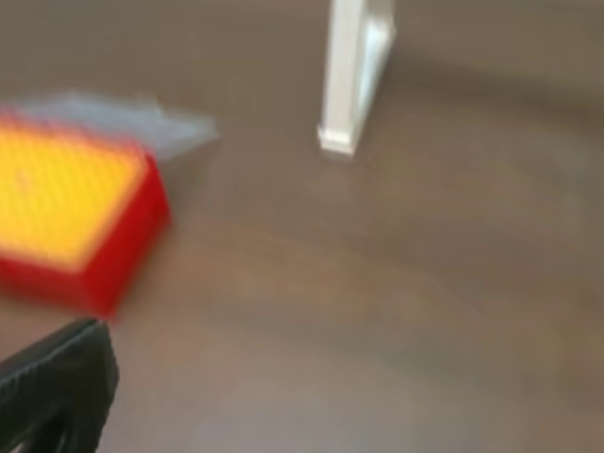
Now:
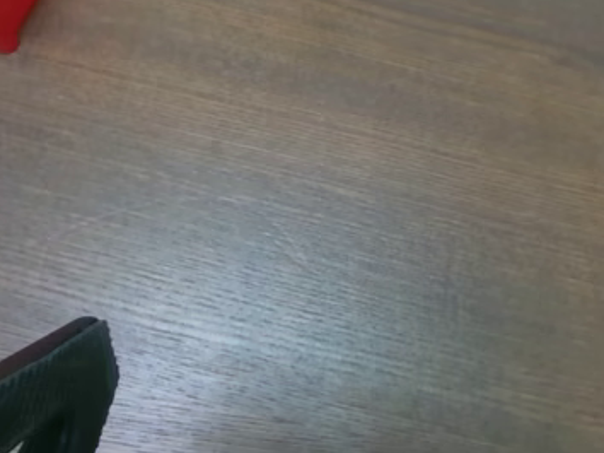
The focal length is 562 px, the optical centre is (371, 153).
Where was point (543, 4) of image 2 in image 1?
[558, 254]
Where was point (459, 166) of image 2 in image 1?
[491, 419]
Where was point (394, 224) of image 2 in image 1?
out of view
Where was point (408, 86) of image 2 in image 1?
[441, 339]
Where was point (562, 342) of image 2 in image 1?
out of view
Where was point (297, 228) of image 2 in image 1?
out of view
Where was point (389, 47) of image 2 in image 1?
[423, 302]
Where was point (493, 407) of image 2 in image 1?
out of view
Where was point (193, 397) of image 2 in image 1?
out of view
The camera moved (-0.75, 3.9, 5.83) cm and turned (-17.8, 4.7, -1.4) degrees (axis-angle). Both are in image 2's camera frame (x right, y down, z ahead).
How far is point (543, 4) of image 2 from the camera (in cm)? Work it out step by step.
In image 1: (558, 254)
Lens distortion: small
Without the rotation = (558, 254) rotated by (17.8, -4.7, 1.4) degrees = (506, 81)
Disparity in y = 81 − 4 = 77 px
Pixels from centre = 81 − 153 = -72 px
Depth = (focal length × move down − pixels from centre × move ahead) ÷ disparity = (562 × 3.9 − (-72) × 5.83) ÷ 77 = (2191.8 − (-419.76)) ÷ 77 = 2611.56 ÷ 77 = 33.9 cm
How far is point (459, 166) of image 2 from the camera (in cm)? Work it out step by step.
In image 1: (491, 419)
Lens distortion: small
Without the rotation = (491, 419) rotated by (17.8, -4.7, 1.4) degrees = (431, 227)
Disparity in y = 227 − 166 = 61 px
Pixels from centre = 227 − 153 = 74 px
Depth = (focal length × move down − pixels from centre × move ahead) ÷ disparity = (562 × 3.9 − 74 × 5.83) ÷ 61 = (2191.8 − 431.42) ÷ 61 = 1760.38 ÷ 61 = 28.9 cm
